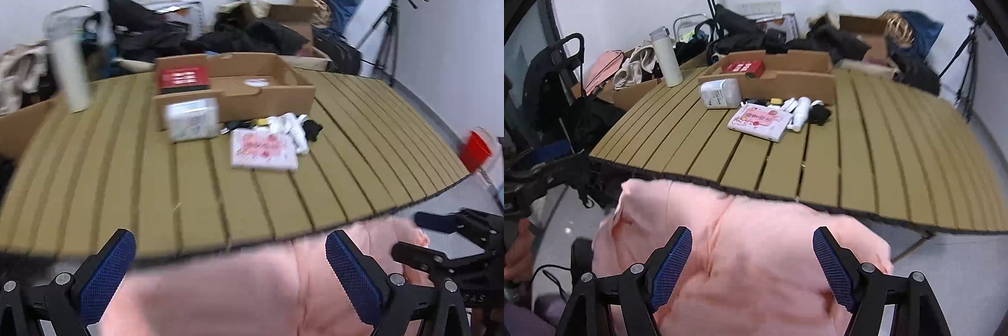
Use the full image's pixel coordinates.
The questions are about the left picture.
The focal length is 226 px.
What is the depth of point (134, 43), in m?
0.617
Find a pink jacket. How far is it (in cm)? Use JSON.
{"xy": [231, 327], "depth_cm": 17.1}
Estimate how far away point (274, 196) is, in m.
0.316
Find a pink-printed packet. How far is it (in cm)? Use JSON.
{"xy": [262, 148], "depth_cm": 35.4}
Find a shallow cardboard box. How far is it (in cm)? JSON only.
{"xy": [261, 93], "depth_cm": 39.3}
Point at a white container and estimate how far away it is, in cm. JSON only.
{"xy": [190, 117], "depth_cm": 34.4}
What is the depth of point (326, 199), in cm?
31.5
